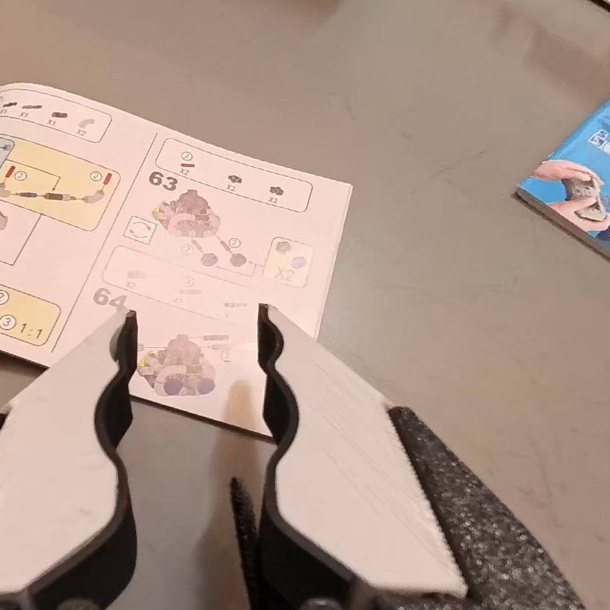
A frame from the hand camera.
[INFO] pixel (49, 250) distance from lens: 18 centimetres
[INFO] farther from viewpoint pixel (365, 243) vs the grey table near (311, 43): The grey table near (311, 43)
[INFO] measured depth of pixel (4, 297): 16 centimetres
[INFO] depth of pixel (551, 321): 22 centimetres
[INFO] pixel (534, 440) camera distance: 19 centimetres
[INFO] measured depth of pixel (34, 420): 8 centimetres
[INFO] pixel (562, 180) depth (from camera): 26 centimetres
